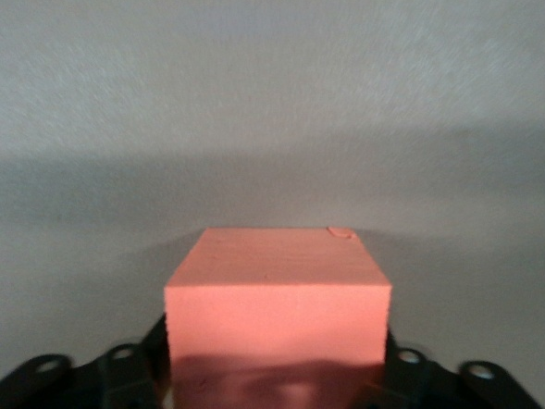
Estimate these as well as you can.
[INFO] finger-to-orange block located at (278, 311) gap: 0.07 metres
